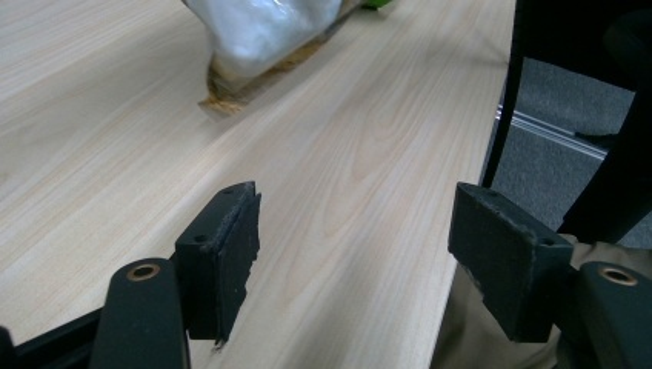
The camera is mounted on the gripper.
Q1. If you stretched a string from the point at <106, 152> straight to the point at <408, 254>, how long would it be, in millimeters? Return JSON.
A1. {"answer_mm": 183}

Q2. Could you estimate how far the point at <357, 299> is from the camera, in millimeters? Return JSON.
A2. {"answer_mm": 160}

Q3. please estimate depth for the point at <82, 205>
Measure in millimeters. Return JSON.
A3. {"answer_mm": 175}

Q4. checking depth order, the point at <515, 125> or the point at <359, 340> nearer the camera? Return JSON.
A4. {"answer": "point at <359, 340>"}

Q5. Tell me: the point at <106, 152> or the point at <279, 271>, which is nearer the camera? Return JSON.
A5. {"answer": "point at <279, 271>"}

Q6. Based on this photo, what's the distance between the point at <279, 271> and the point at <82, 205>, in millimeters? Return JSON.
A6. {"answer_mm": 111}

